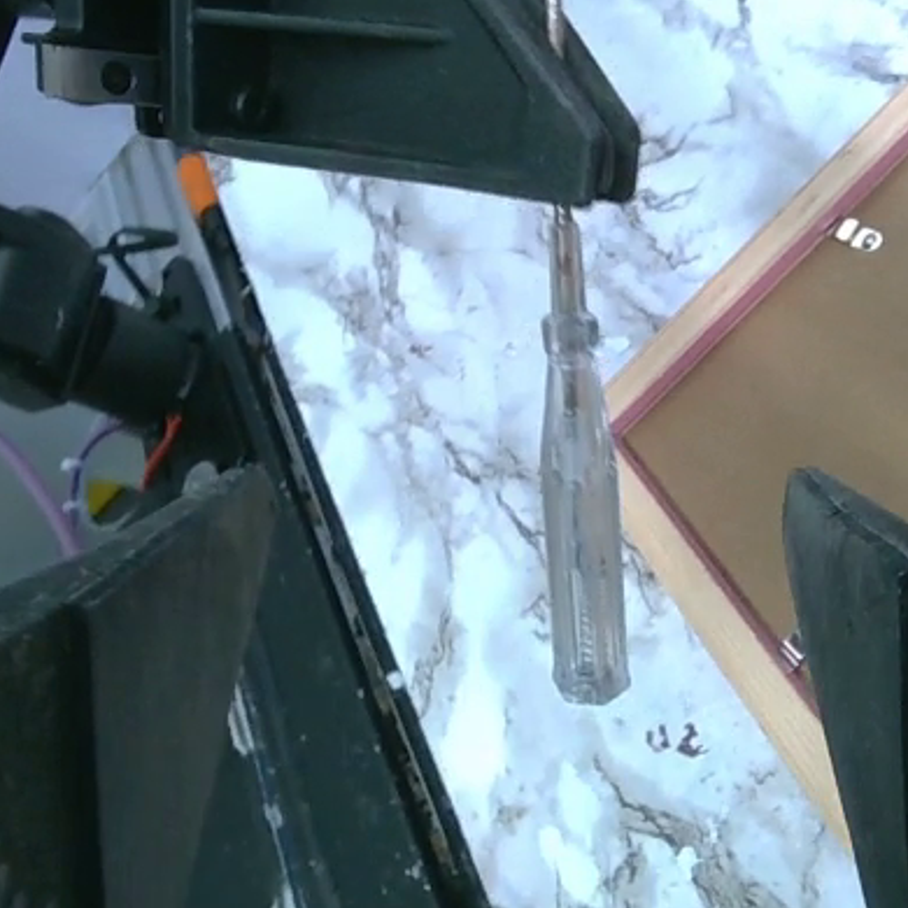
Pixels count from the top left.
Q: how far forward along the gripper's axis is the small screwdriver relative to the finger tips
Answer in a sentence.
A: The approach-axis offset between the TCP and the small screwdriver is 0.3 inches.
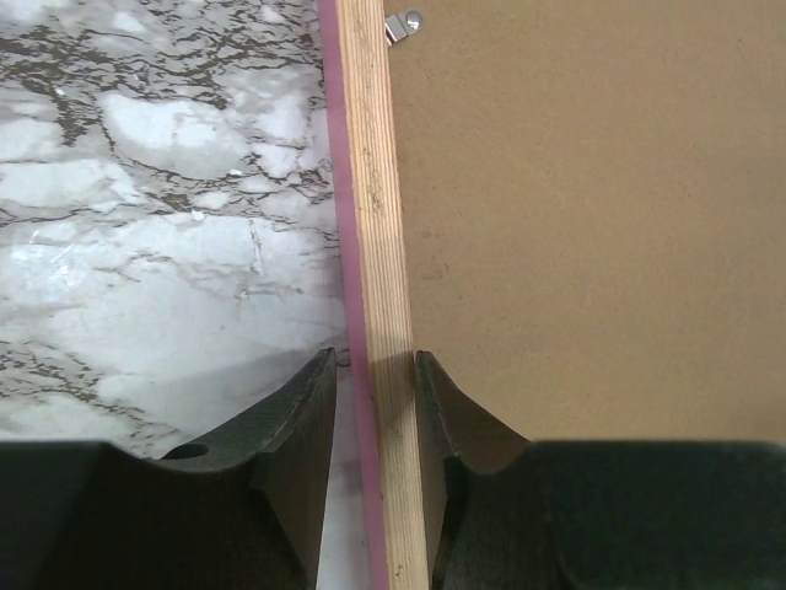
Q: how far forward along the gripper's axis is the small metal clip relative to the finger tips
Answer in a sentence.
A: The approach-axis offset between the TCP and the small metal clip is 3.9 inches.
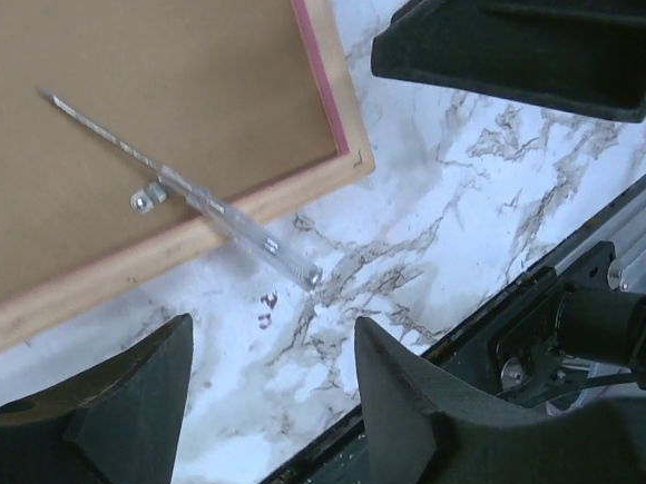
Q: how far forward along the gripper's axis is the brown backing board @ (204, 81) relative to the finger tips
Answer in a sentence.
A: The approach-axis offset between the TCP and the brown backing board is 4.3 inches.
